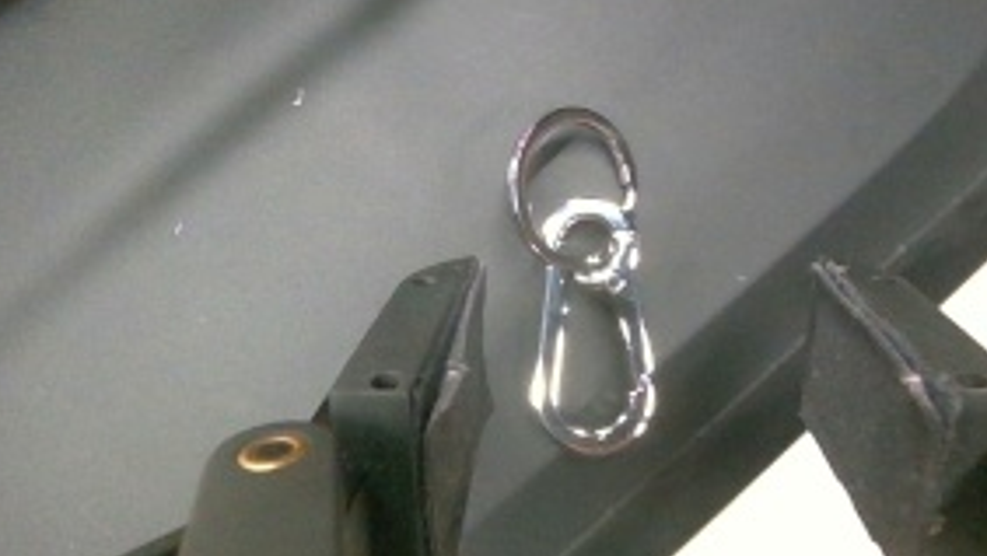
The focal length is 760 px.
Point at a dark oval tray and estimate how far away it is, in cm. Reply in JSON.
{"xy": [201, 64], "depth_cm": 14.3}
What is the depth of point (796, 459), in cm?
15.6
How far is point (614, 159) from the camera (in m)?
0.152
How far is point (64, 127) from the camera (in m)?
0.139
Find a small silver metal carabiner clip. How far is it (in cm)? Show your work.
Location: (603, 271)
Edge pixels: (565, 109), (598, 454)
Size in pixels = √((598 − 565)² + (454 − 109)²) = 347 px
Real size ≈ 6.8 cm
Depth = focal length × real size / size in pixels = 760 × 6.8 / 347 = 14.9 cm
